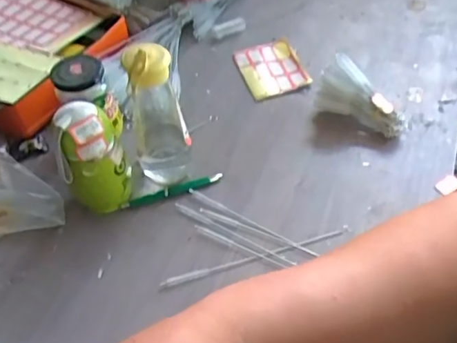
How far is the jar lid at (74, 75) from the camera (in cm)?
67.3
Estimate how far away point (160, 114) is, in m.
0.618
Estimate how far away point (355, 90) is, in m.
0.750
